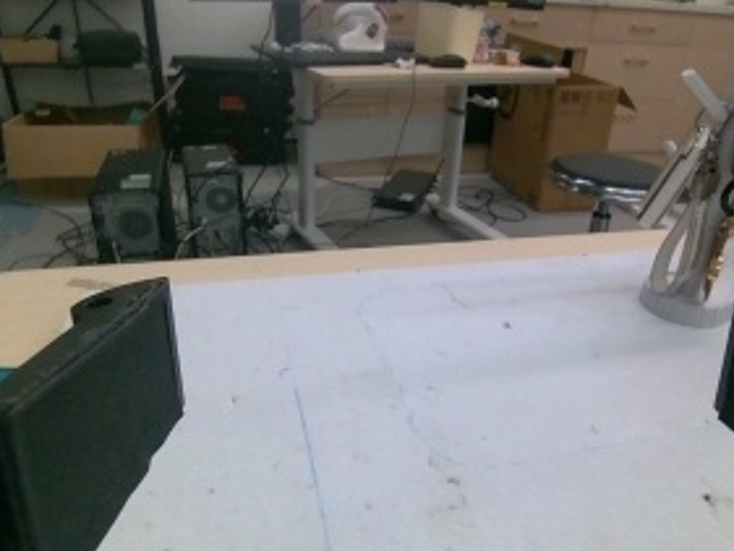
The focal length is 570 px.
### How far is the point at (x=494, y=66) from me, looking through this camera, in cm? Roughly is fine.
165 cm.

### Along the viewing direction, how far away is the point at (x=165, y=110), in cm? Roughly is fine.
257 cm.

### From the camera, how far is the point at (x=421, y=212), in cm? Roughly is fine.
231 cm.

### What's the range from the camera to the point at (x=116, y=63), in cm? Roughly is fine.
260 cm.

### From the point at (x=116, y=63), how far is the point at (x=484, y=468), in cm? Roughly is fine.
283 cm.

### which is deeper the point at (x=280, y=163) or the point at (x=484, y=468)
The point at (x=280, y=163).

